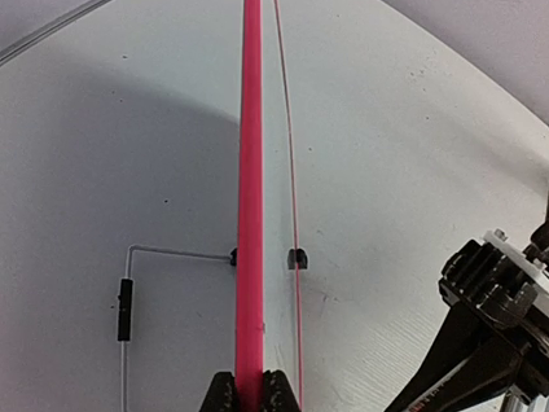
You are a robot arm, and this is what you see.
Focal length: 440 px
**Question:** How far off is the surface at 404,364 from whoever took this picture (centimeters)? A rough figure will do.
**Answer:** 42cm

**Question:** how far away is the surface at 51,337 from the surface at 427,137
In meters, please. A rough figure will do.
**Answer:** 0.53m

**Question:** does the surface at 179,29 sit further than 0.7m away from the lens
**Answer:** no

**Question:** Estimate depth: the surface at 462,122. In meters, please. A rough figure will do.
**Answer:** 0.64m

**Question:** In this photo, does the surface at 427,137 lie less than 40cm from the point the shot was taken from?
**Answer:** no

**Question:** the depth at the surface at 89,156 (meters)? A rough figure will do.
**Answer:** 0.43m

